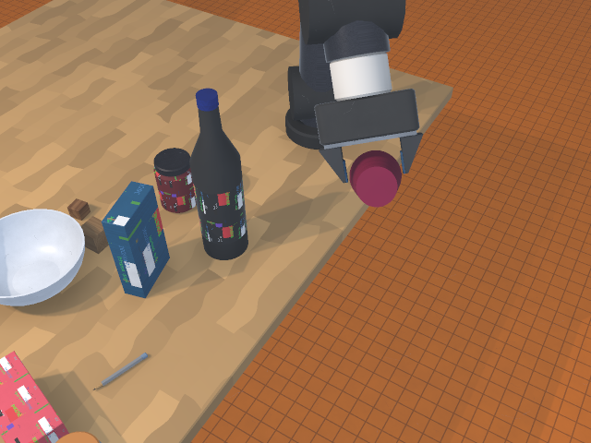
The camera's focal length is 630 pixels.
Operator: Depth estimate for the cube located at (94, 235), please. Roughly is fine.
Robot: 1.04 metres
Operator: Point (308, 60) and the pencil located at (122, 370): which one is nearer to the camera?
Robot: The pencil located at (122, 370)
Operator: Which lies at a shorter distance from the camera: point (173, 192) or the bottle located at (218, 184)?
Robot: The bottle located at (218, 184)
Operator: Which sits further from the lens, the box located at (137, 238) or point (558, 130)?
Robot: Point (558, 130)
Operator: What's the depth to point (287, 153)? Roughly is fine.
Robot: 1.24 metres
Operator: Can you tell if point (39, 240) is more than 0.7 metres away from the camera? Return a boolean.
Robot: True
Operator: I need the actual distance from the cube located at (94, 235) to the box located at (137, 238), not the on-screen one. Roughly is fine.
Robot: 0.15 metres
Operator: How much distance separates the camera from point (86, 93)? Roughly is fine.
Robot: 1.39 metres
